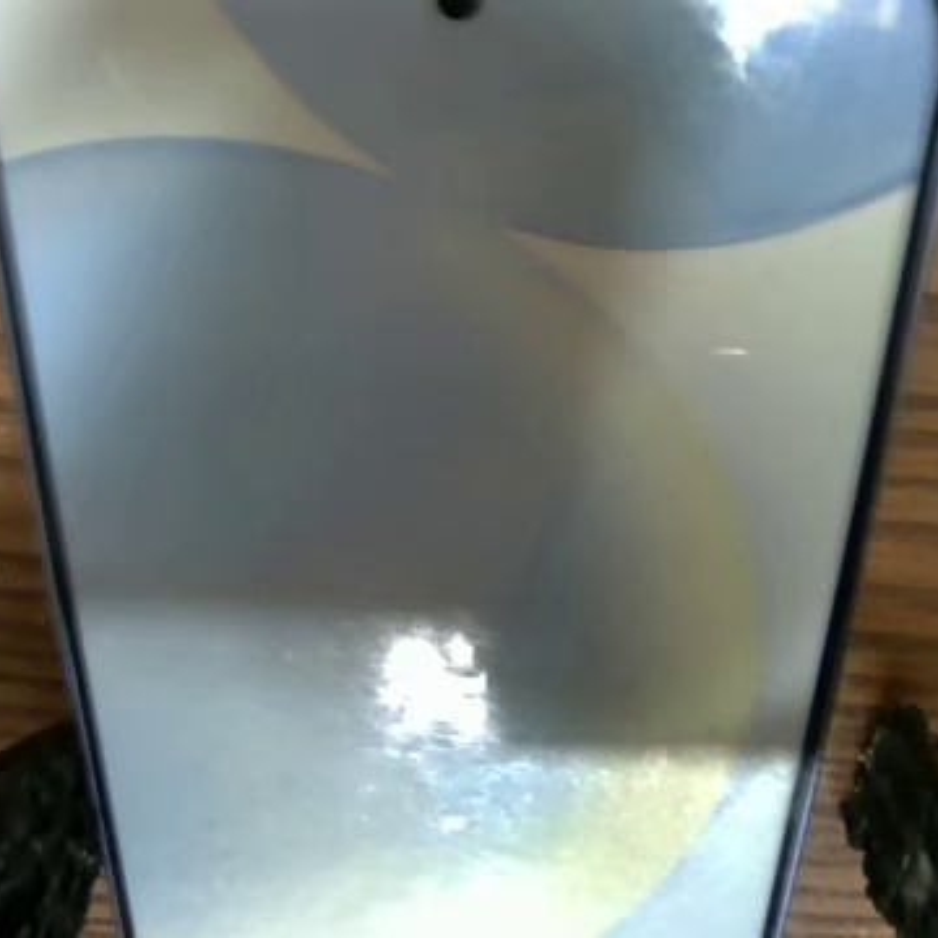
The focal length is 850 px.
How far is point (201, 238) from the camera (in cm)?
7.2
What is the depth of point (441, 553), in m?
0.082
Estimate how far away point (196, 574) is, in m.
0.083
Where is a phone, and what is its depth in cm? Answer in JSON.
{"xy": [462, 261], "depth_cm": 7.3}
